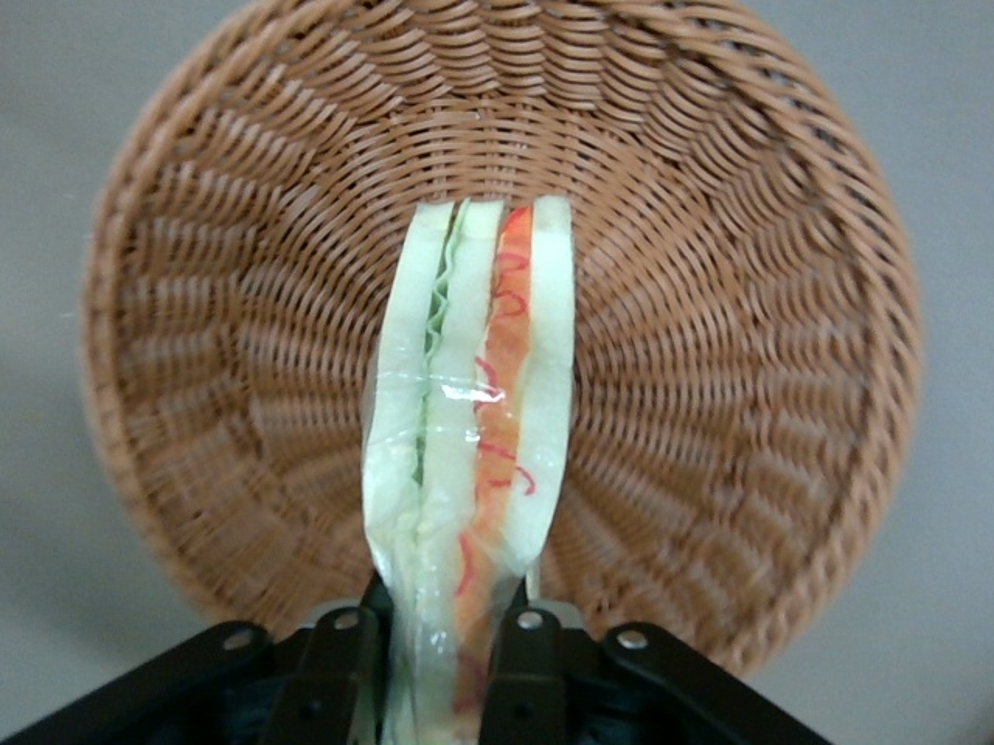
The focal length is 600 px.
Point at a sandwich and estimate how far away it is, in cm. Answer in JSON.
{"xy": [468, 467], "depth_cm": 14.3}
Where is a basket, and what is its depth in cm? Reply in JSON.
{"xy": [746, 357], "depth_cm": 24.0}
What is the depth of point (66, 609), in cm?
31.6
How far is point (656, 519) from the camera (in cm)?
26.3
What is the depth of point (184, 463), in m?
0.245
